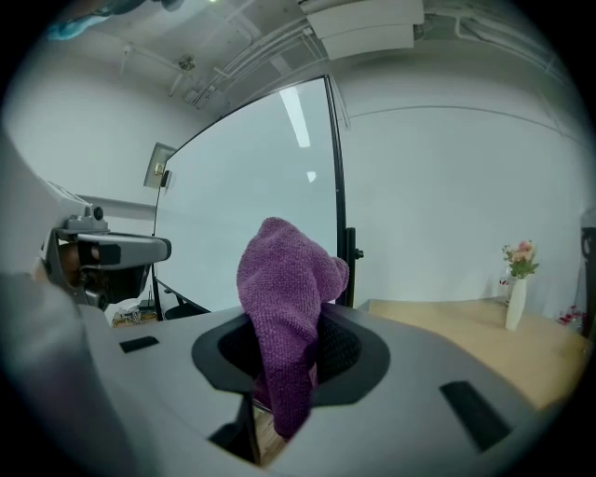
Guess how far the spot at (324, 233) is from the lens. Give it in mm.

329 millimetres

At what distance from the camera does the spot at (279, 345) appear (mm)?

61 millimetres

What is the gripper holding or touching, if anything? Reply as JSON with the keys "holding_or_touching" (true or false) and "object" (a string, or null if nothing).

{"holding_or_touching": true, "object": "purple cloth"}

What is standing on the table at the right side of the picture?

It is a white vase with flowers in it.

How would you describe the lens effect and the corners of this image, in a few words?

Strong fisheye distortion with dark corners.

